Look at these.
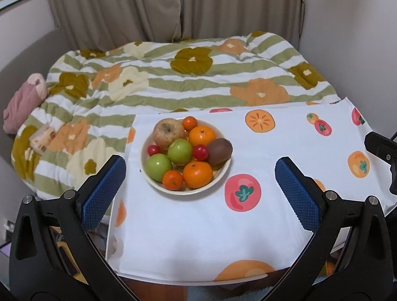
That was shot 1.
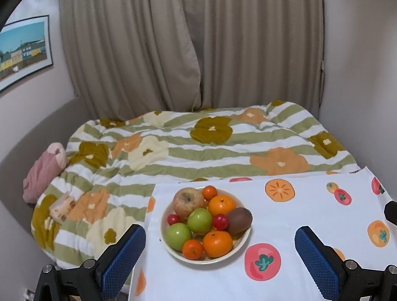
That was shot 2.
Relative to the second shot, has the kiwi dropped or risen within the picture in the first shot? risen
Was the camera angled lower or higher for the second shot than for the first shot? higher
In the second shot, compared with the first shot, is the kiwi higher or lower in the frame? lower
